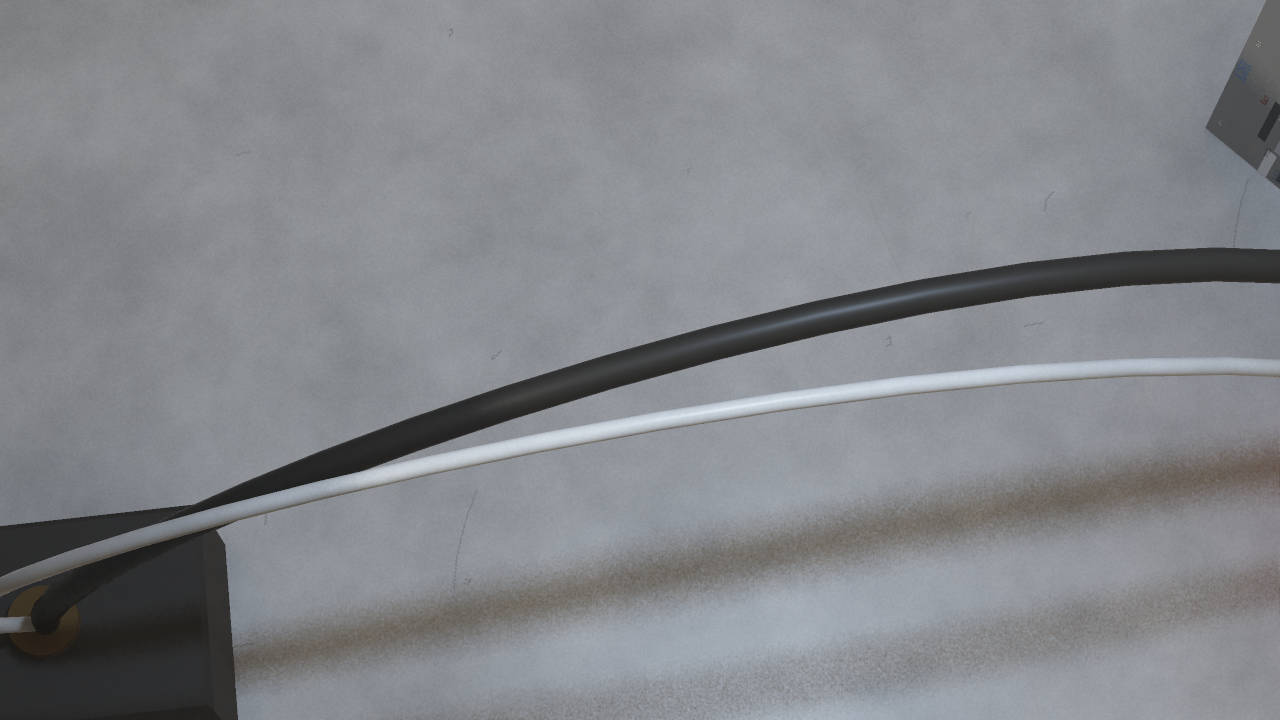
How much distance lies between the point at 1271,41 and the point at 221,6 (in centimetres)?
38.7

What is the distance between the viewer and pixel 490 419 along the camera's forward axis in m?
0.80

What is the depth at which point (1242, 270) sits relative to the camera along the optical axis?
807 millimetres

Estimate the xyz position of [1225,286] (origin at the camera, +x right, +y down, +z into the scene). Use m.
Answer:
(0.213, -0.027, 1.061)

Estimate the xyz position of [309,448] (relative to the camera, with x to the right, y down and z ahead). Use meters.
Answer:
(-0.118, 0.032, 1.046)

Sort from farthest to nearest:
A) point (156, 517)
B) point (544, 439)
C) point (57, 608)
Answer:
point (156, 517) > point (57, 608) > point (544, 439)

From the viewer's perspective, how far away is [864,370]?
105.3 cm

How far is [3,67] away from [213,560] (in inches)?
8.70

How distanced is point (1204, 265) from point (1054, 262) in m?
0.04

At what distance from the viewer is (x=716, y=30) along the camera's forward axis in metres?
1.09

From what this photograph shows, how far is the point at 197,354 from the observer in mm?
1057

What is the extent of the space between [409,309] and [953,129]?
0.21 metres

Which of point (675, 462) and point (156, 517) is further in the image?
point (675, 462)

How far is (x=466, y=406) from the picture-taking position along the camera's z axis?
805 mm

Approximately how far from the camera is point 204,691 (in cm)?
95.7

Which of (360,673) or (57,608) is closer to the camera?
(57,608)

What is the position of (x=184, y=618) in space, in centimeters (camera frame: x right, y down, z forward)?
(-15.0, 8.5, 96.4)

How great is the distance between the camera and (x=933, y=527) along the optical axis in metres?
1.03

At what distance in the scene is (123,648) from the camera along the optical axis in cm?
96.1

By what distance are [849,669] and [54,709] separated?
0.895 ft

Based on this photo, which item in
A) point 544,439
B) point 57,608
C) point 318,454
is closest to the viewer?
point 544,439

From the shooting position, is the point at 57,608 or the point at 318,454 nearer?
the point at 318,454
